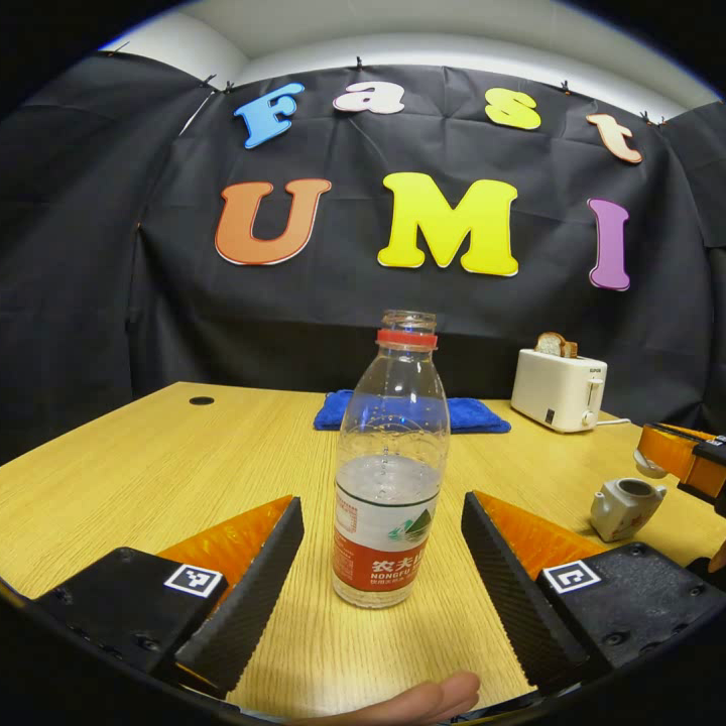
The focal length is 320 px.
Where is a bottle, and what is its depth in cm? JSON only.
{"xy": [394, 432], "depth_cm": 13.7}
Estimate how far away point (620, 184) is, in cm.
56.4
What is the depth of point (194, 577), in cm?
6.1
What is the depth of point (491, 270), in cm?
64.6
